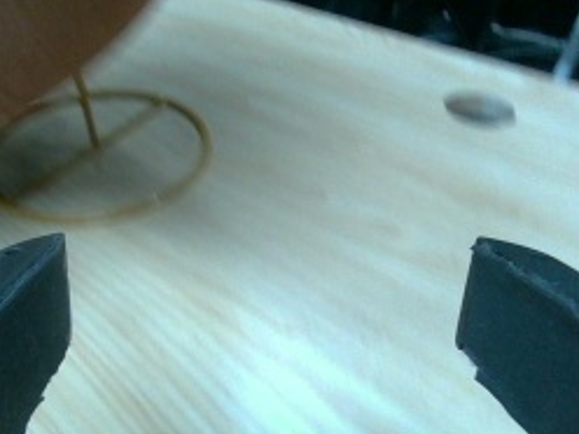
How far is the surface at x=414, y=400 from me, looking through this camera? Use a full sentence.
The camera depth at the surface at x=414, y=400 is 0.216m.
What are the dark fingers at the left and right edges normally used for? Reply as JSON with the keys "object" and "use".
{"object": "gripper fingers", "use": "grasping and holding objects"}
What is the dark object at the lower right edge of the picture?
It is one of the gripper's fingers.
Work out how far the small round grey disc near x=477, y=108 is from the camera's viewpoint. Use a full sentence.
The small round grey disc near x=477, y=108 has a depth from the camera of 0.412m.
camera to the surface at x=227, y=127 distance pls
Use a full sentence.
From the lens, the surface at x=227, y=127 is about 0.371m away.
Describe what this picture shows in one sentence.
A close, slightly blurry view of a pale wooden surface with a gold-coloured wire ring under a rounded brown object at the upper left, a small grey oval spot at the upper right, and dark gripper fingers at both sides.
